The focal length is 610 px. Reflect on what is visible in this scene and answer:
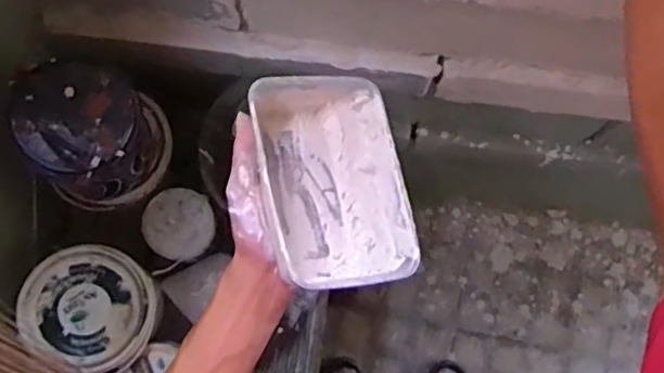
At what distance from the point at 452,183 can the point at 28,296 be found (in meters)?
1.165

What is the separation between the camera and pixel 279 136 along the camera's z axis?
0.506 metres

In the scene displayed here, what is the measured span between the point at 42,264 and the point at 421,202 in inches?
37.95

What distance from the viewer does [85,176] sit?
2.365 feet

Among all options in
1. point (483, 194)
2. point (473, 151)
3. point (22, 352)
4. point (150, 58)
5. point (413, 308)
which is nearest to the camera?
point (22, 352)

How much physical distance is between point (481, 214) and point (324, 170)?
3.866 feet

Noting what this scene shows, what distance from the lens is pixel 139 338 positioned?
0.842 m

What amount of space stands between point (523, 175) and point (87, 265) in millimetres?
1208

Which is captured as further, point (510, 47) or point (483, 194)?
point (483, 194)

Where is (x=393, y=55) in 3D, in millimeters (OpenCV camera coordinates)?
(88, -188, 871)

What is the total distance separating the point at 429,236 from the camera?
1606mm

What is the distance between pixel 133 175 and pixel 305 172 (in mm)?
415

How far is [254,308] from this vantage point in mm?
478

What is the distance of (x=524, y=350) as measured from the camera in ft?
5.078

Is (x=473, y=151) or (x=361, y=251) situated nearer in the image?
(x=361, y=251)

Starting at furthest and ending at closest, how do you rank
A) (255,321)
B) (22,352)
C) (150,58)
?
(150,58)
(22,352)
(255,321)

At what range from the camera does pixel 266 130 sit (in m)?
0.507

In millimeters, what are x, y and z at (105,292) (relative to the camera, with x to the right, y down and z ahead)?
(-315, 148, 846)

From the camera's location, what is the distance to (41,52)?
0.760m

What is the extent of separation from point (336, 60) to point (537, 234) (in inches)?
39.14

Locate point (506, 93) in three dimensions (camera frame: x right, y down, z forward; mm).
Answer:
(251, -134, 874)

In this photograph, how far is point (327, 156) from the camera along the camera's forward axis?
1.686 ft

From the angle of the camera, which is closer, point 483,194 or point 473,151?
point 473,151
